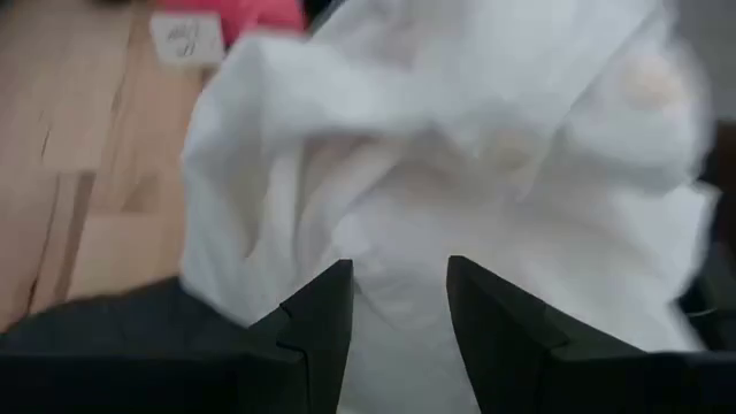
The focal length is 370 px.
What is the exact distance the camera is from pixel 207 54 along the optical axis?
29.1 cm

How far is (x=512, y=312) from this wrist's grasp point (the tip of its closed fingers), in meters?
0.043

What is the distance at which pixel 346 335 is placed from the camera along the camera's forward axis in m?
0.088

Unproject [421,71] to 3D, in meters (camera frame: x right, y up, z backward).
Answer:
(0.017, 0.047, -0.127)

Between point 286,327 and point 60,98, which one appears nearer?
point 286,327

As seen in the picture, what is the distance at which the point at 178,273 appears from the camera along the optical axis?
226 millimetres

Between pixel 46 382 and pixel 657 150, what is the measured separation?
0.537 ft

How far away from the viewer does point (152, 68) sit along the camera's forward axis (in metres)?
0.284

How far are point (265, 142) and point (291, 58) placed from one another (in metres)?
0.030

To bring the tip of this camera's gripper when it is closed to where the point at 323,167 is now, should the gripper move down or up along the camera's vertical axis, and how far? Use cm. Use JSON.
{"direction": "up", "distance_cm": 3.5}

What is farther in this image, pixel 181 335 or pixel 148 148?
pixel 148 148

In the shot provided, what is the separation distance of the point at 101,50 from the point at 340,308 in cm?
32.1

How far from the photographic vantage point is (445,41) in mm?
128

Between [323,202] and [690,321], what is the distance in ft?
0.806

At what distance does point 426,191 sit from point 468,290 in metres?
0.057

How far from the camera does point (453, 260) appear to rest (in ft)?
0.338

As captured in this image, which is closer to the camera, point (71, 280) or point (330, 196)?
point (330, 196)

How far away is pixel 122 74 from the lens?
0.278 m

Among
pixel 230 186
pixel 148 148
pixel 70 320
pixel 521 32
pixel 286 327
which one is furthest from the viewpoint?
pixel 148 148

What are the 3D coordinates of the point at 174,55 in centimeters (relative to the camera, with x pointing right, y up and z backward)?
(-15.5, 12.3, -29.2)

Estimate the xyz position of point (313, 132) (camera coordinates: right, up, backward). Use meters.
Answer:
(-0.019, 0.026, -0.124)

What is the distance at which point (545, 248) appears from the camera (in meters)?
0.143

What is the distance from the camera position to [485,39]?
0.415ft

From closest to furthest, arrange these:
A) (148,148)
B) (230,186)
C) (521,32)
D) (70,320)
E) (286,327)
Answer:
(286,327), (521,32), (230,186), (70,320), (148,148)

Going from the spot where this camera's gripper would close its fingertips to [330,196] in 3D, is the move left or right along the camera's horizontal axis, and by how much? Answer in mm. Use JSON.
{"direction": "left", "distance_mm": 24}

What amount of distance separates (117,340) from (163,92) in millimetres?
178

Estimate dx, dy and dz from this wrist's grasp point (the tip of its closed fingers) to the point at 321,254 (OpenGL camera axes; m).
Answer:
(-0.027, 0.004, -0.021)
